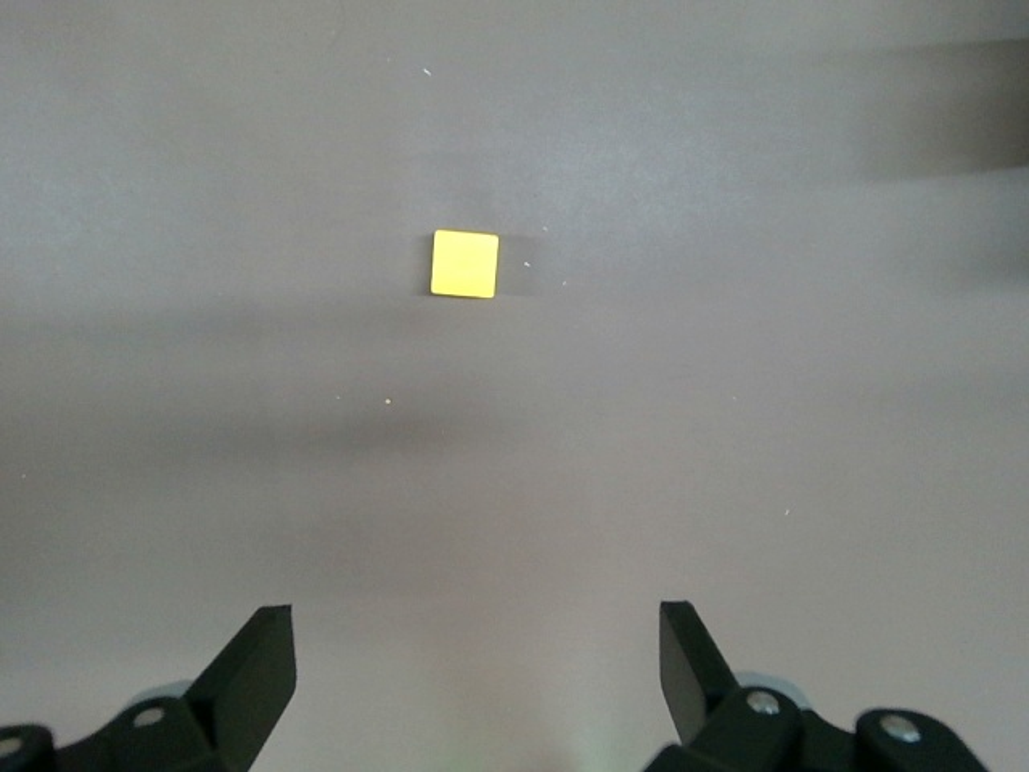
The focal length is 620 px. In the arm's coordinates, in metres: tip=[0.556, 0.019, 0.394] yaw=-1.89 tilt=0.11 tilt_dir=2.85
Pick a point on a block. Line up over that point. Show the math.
Block: pixel (463, 264)
Going straight down, the gripper lands at: (500, 356)
Offset right in the picture ≈ -0.026 m
Offset up in the picture ≈ 0.082 m
Picture right, in the arm's axes = (cos(yaw), sin(yaw)) = (cos(-1.89), sin(-1.89)) = (-0.314, -0.949)
Picture up, in the arm's axes = (-sin(yaw), cos(yaw)) = (0.949, -0.314)
Move = offset right · picture right + offset up · picture up = -0.026 · (-0.314, -0.949) + 0.082 · (0.949, -0.314) = (0.086, -0.001) m
New position = tip + move = (0.556, 0.019) + (0.086, -0.001) = (0.642, 0.018) m
Length of the move = √(0.086² + (-0.001)²) = 0.086 m
Lined up to begin with (within 0.02 m)? 0.086 ≥ 0.02, so no
